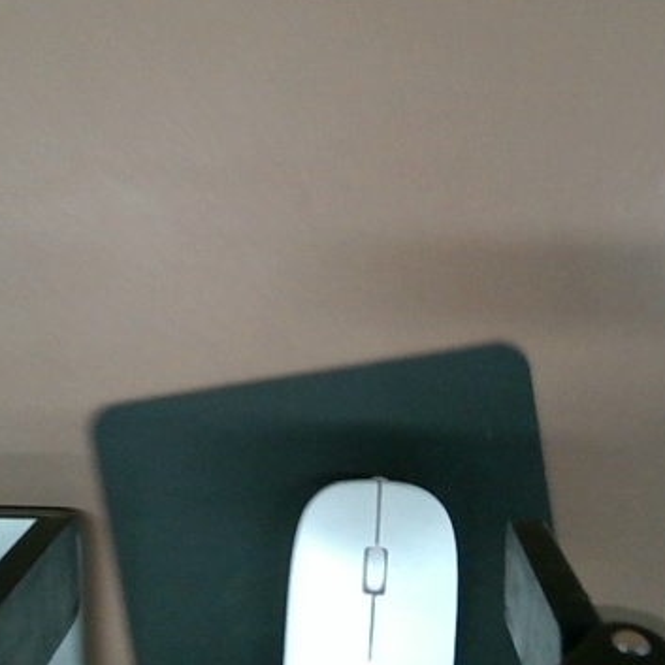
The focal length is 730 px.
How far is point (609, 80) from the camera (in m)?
0.249
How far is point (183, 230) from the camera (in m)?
0.257
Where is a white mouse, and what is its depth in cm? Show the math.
Position in the image: (372, 605)
Edges: (288, 600), (456, 608)
Apparent span = √((456 - 288)² + (608 - 600)²) = 168 px
Actual span ≈ 5.7 cm
Distance from the camera = focal length · actual span / apparent span = 730 · 5.7 / 168 = 24.8 cm
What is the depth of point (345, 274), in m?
0.256
